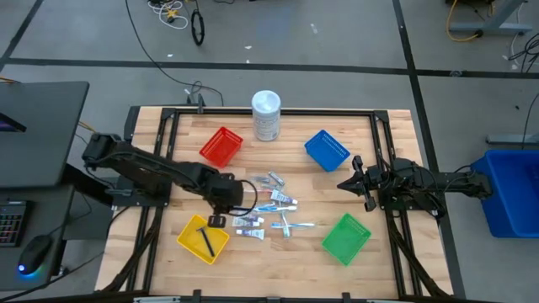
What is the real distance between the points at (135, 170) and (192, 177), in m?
0.25
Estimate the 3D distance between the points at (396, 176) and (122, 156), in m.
0.76
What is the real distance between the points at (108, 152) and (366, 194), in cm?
75.8
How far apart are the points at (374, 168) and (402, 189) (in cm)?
17.5
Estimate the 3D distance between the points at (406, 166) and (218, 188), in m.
0.55
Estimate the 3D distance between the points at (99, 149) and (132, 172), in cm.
15.9
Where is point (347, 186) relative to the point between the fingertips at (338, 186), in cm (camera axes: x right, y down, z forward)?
2.7, -0.2, -1.3
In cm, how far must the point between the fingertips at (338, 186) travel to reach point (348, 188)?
3.2
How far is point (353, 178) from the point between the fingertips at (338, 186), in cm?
5.4
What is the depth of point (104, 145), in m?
0.69
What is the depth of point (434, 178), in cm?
85.0
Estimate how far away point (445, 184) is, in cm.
85.4
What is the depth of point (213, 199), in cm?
79.6
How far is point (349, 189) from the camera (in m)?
0.88
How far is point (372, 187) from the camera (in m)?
0.84
